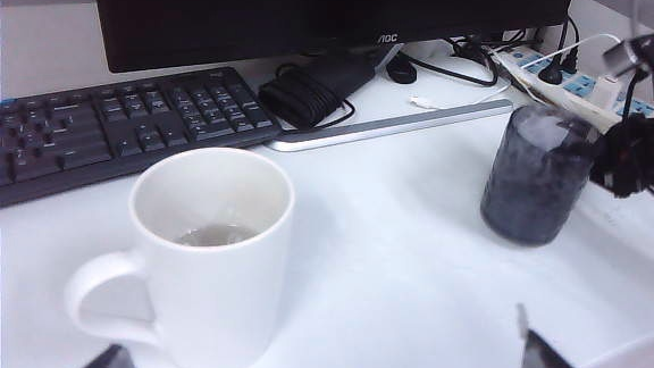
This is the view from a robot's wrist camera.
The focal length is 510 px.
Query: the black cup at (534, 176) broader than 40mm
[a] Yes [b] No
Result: [a]
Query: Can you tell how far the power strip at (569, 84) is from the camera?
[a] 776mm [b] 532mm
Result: [a]
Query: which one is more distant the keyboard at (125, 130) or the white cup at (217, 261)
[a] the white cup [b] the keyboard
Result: [b]
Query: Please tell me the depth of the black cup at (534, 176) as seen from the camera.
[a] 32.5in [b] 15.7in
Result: [b]
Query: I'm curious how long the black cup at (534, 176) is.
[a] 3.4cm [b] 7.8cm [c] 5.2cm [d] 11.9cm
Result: [d]
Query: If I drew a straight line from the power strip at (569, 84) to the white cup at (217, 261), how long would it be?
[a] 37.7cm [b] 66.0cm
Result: [b]
